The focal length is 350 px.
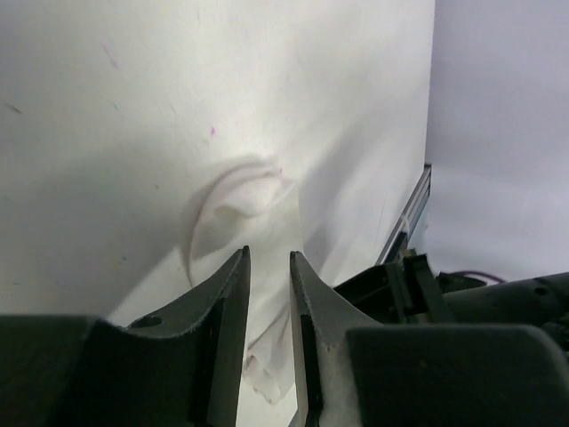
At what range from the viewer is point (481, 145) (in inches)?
23.82

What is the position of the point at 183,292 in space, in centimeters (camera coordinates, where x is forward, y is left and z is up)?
(17.0, 4.9, -3.7)

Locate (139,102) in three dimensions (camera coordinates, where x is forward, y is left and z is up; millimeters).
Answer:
(130, 54, 42)

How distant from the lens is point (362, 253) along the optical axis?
1.342 ft

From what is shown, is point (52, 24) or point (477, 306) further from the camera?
point (477, 306)

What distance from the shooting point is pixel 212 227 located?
179 millimetres

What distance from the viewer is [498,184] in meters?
0.630

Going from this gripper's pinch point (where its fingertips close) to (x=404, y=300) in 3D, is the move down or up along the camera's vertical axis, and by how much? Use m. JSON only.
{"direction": "down", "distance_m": 0.033}

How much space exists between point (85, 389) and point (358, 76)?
30.8 centimetres

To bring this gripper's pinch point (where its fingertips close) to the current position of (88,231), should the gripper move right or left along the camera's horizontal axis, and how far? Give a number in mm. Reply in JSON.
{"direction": "left", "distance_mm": 63}

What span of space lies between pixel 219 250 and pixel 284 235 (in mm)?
66

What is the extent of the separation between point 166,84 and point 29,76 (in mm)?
49

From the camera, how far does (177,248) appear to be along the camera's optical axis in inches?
6.33

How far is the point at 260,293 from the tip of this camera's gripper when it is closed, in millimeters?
89

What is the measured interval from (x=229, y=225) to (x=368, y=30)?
0.221 meters

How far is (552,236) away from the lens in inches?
24.85

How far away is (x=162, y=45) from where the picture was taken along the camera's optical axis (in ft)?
0.436

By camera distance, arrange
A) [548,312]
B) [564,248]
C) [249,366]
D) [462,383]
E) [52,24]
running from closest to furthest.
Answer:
[462,383] < [52,24] < [548,312] < [249,366] < [564,248]

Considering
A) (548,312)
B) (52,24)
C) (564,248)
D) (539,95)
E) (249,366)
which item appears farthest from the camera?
(564,248)

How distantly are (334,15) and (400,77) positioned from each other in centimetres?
19.0

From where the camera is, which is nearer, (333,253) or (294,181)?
(294,181)

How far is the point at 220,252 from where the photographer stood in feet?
0.614

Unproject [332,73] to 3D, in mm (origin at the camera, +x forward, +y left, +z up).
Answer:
(257, -37, 106)

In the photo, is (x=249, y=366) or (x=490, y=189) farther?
(x=490, y=189)

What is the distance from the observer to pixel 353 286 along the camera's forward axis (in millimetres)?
250

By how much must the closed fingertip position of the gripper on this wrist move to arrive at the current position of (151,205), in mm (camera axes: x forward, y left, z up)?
(-5, 49, 22)

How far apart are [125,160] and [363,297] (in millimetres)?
171
